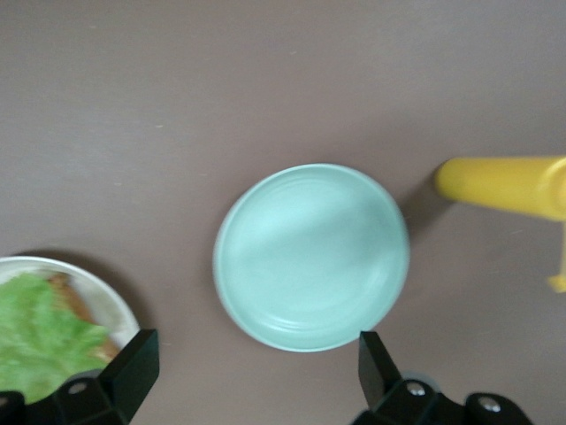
[request] lateral delta fingertips to the bread slice
Give it in inches.
[reply] Left 7.7 inches
[request] Compute the left/right, up/down and forward/back components of the move to the crinkled green lettuce leaf, in the hand frame. Give it in inches.
[reply] Left 8.1 inches, down 3.1 inches, forward 5.6 inches
[request] How far ahead of your fingertips is the mint-green plate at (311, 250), counting only the way the gripper faces? Give it in inches.
[reply] 8.1 inches
[request] Left or right: where is the mint-green plate relative to the jaws?
[reply] Right
[request] Looking down the gripper's axis, how far ahead of the tips is the bread slice? Give it in inches.
[reply] 6.3 inches
